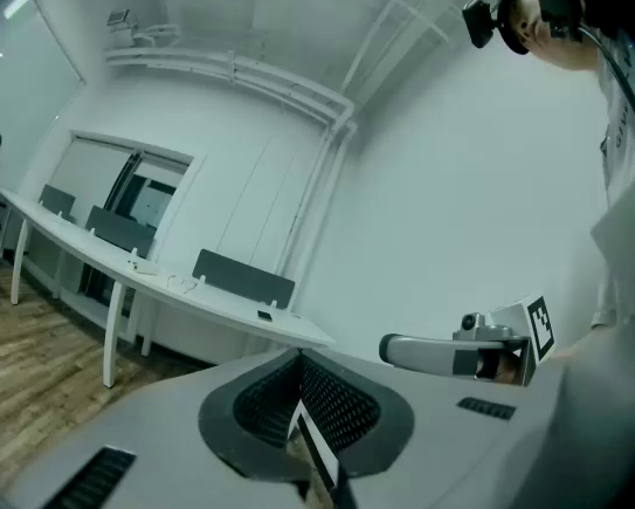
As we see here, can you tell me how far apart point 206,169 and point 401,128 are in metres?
1.905

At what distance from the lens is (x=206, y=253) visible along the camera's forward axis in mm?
1222

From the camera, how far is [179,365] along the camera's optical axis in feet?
3.600

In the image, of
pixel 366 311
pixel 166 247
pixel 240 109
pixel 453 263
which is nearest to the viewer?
pixel 453 263

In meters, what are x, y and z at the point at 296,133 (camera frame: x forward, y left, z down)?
(1.753, 0.206, -1.341)

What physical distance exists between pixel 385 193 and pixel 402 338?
1.454 meters

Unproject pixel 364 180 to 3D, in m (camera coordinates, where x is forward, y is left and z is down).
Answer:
(1.720, -0.479, -0.745)

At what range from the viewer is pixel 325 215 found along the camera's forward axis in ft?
5.631

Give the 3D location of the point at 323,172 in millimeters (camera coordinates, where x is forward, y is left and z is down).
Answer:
(1809, -73, -874)

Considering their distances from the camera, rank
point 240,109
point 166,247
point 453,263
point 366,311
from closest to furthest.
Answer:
point 453,263 → point 366,311 → point 166,247 → point 240,109

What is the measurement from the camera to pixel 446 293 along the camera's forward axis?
72.2 cm

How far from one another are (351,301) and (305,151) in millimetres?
1584

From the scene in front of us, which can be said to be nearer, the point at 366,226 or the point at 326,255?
the point at 366,226

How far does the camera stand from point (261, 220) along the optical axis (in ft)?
5.032

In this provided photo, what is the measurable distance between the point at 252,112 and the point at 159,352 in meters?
2.602

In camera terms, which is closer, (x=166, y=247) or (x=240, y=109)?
(x=166, y=247)

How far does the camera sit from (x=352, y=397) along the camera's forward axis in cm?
6.4

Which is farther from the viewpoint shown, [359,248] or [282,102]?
[282,102]

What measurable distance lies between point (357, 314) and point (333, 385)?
1.127 m

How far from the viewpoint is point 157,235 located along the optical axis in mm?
1158

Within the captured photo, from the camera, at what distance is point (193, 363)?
3.915ft

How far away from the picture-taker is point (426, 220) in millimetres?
963

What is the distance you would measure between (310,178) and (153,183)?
1.671 metres
